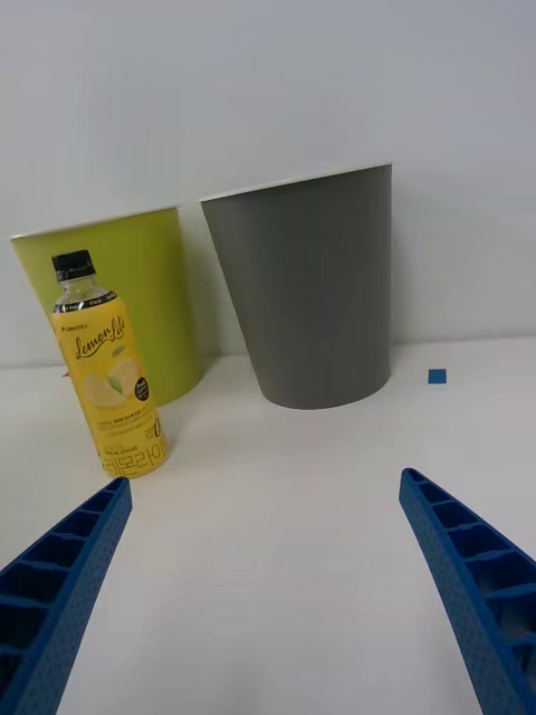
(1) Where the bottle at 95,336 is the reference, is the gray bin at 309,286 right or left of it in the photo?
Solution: right
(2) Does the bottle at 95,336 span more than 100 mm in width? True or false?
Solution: False.
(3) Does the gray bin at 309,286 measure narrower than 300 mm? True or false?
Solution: True.
